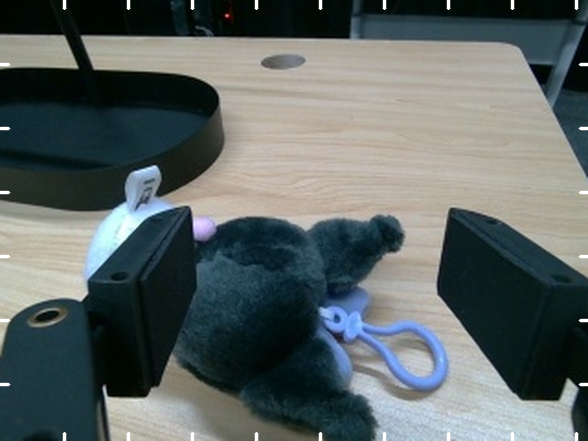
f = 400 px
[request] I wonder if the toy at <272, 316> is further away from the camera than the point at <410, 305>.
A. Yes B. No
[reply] B. No
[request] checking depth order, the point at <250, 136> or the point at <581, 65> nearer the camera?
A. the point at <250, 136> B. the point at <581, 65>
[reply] A. the point at <250, 136>
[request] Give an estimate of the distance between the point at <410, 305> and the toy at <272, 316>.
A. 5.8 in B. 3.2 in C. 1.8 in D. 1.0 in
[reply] B. 3.2 in
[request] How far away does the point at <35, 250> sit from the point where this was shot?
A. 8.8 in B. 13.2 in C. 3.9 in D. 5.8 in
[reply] A. 8.8 in
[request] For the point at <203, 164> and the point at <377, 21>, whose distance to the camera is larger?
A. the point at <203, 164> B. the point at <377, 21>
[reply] B. the point at <377, 21>
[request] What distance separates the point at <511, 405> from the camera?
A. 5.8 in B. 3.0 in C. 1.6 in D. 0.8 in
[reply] A. 5.8 in
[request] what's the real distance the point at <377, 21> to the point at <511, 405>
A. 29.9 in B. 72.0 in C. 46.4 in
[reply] C. 46.4 in
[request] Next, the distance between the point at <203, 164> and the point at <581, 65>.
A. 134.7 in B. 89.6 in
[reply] B. 89.6 in
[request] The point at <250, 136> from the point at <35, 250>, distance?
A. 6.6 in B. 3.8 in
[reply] A. 6.6 in
